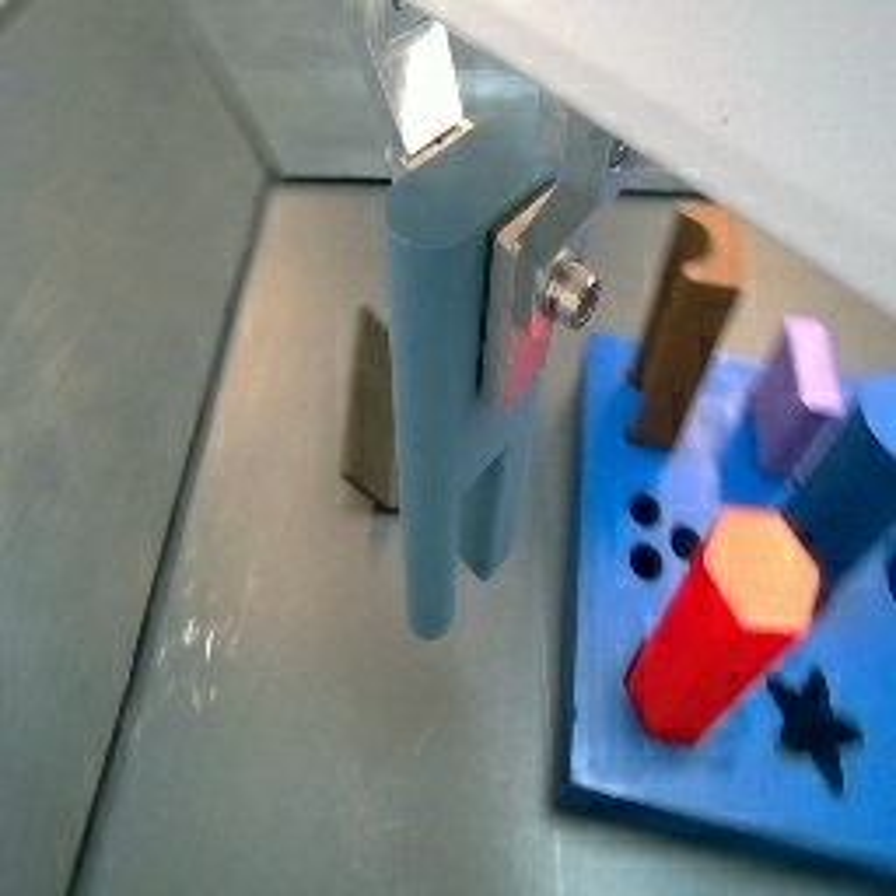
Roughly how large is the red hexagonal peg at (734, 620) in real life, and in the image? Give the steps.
Physical size ≈ 10.2 cm
Edges: (666, 740), (788, 527)
Size in the image = sqrt((788 - 666)^2 + (740 - 527)^2) = 245 px
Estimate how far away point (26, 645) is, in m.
0.291
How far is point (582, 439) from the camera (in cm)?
35.3
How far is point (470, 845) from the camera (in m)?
0.290
